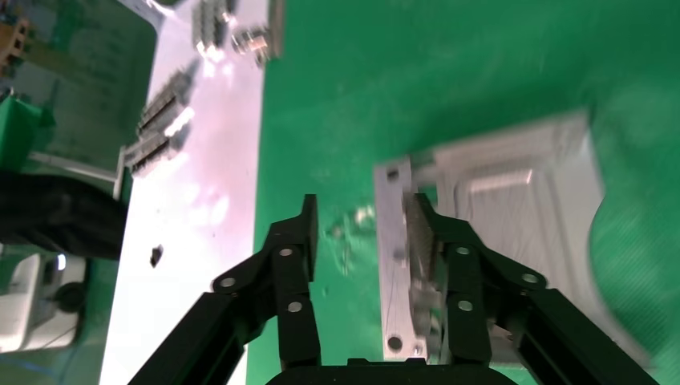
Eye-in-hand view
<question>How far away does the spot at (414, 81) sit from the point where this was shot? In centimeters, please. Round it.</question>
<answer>It's roughly 25 cm from the lens.</answer>
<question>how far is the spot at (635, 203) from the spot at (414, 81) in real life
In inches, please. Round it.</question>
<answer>6 in or so.</answer>
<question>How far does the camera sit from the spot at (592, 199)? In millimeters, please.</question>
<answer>The camera is 171 mm from the spot at (592, 199).</answer>
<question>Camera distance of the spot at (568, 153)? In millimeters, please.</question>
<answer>Close to 181 mm.</answer>
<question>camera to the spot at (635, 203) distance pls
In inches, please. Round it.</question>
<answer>The camera is 6 in from the spot at (635, 203).</answer>
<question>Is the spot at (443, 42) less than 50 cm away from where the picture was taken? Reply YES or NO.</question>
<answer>YES</answer>
